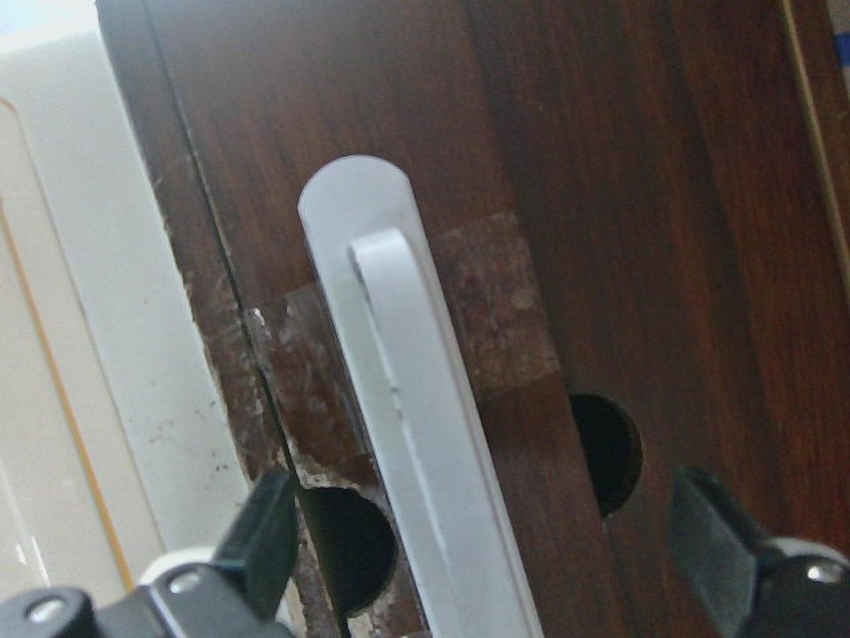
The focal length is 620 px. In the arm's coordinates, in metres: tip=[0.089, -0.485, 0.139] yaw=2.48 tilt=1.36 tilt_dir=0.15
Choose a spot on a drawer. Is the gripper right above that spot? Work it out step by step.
Drawer: at (624, 200)
Spot straight below the gripper: (480, 467)
Gap right in the picture ≈ -0.059 m, ignoring height (the point only appears right of the landing spot because of the viewpoint)
Gap up in the picture ≈ 0.016 m
Picture right, in the arm's axes = (cos(yaw), sin(yaw)) = (cos(2.48), sin(2.48)) = (-0.789, 0.614)
Picture up, in the arm's axes = (-sin(yaw), cos(yaw)) = (-0.614, -0.789)
Move = gap right · picture right + gap up · picture up = -0.059 · (-0.789, 0.614) + 0.016 · (-0.614, -0.789) = (0.037, -0.049) m
Goal = tip + move = (0.089, -0.485) + (0.037, -0.049) = (0.126, -0.534) m
Length of the move = √(0.037² + (-0.049)²) = 0.061 m
Lined up (within 0.02 m)? 0.061 ≥ 0.02, so no
